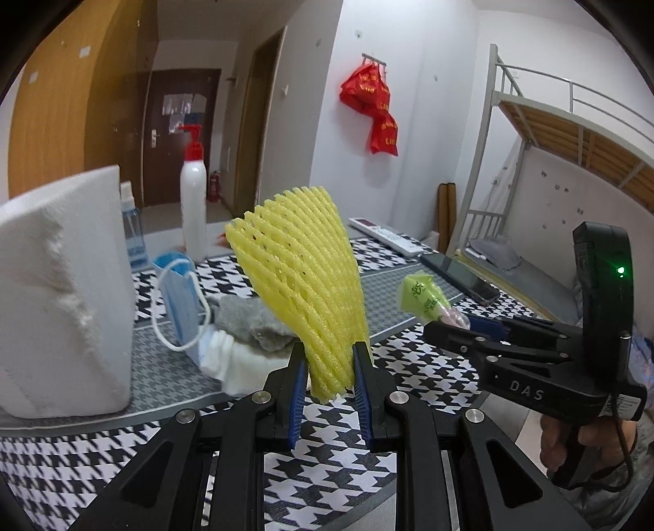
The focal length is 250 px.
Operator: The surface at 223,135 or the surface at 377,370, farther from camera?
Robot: surface at 223,135
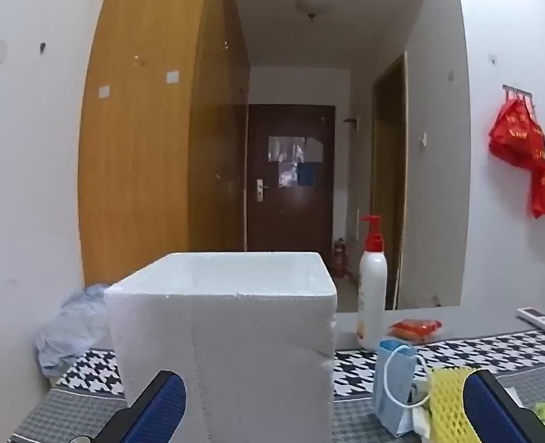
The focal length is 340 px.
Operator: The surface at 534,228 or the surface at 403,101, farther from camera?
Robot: surface at 403,101
